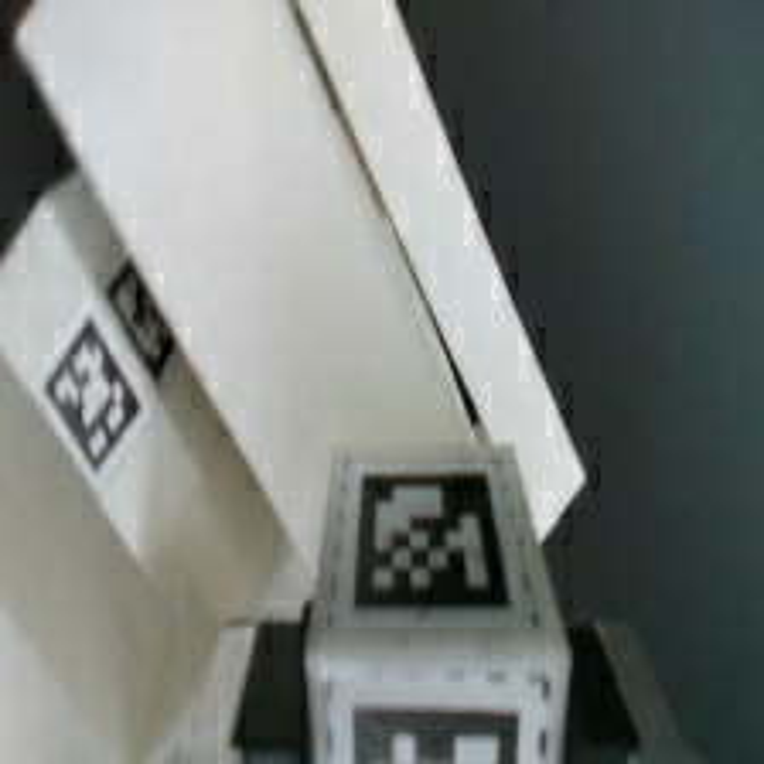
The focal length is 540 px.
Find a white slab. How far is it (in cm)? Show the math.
Location: (363, 46)
Opposite edges: (416, 269), (485, 240)
Apparent span = √((485 - 416)² + (269 - 240)²) = 75 px
True span ≈ 2.2 cm
Depth = focal length × true span / apparent span = 540 × 2.2 / 75 = 15.8 cm
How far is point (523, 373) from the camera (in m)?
0.176
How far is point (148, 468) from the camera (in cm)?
17.0
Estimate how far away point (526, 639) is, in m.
0.063
